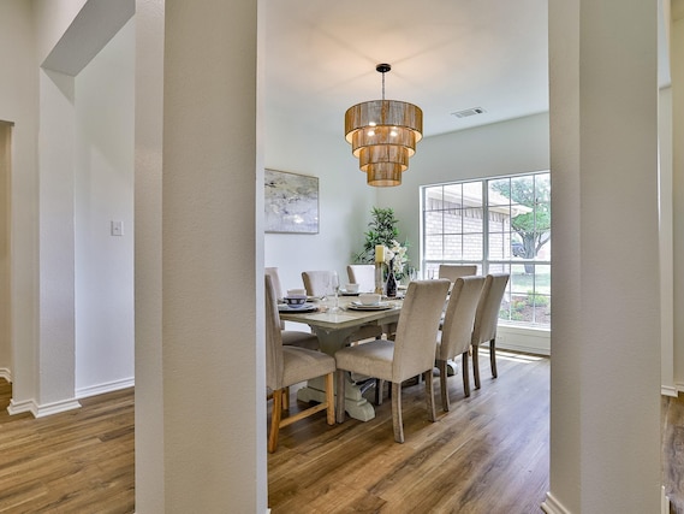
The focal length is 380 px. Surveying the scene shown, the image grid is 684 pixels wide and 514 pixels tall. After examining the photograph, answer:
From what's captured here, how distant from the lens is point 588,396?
132 cm

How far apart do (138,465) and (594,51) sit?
2.19 meters

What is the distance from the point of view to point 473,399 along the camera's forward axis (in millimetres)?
2896

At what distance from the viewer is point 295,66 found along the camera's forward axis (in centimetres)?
334

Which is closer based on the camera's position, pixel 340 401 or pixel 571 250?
pixel 571 250

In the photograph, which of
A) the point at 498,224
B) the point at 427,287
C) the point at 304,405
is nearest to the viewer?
the point at 427,287

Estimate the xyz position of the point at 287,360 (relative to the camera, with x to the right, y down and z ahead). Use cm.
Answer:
(-32, 62, 228)

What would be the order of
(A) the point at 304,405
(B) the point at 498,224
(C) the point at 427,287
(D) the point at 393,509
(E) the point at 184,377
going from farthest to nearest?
(B) the point at 498,224, (A) the point at 304,405, (C) the point at 427,287, (D) the point at 393,509, (E) the point at 184,377

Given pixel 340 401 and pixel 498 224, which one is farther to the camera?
pixel 498 224

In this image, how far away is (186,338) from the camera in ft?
4.19

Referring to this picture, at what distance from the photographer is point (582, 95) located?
1.32m

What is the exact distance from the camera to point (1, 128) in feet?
11.7

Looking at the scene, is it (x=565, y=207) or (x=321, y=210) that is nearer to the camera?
(x=565, y=207)

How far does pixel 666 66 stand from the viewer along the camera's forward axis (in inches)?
103

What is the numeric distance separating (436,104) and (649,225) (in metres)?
3.19

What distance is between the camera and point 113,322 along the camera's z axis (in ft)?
10.4

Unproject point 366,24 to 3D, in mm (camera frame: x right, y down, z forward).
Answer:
(172, -1636, 2681)

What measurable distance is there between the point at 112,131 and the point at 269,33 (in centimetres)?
150

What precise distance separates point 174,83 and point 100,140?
2.33 meters

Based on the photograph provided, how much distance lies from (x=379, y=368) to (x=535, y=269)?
10.2ft

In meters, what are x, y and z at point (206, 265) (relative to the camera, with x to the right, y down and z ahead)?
(-0.46, 0.03, 1.30)

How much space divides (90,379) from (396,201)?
4213mm

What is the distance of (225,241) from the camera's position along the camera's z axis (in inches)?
52.4
